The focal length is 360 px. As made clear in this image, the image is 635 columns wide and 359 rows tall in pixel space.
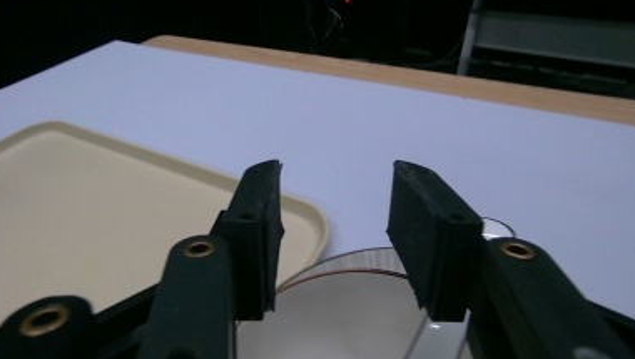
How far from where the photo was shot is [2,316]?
226mm

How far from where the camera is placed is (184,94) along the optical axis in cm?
44.7

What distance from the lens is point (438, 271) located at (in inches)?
3.07

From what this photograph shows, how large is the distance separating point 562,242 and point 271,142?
0.250m

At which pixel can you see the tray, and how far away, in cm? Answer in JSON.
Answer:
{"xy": [77, 219], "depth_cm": 28.8}

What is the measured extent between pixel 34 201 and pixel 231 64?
0.980ft

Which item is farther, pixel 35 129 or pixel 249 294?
pixel 35 129

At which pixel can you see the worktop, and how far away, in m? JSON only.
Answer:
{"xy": [455, 136], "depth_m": 0.348}

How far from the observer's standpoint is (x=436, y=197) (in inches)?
3.31

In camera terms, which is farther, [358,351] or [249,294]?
[358,351]

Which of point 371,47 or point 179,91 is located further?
point 371,47

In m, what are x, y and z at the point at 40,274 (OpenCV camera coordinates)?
(-0.196, 0.068, 0.249)

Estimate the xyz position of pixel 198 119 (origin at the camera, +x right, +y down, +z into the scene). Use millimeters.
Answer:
(-133, -67, 401)

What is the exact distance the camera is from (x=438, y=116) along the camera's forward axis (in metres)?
0.376

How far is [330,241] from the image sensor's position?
26.2cm

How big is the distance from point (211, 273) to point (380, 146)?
29.5cm

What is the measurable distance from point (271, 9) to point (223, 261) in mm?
1513

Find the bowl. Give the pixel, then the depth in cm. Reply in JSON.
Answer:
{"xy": [345, 319], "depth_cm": 15.2}

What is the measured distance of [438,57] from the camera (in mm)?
1656

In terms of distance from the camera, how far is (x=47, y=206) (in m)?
0.303
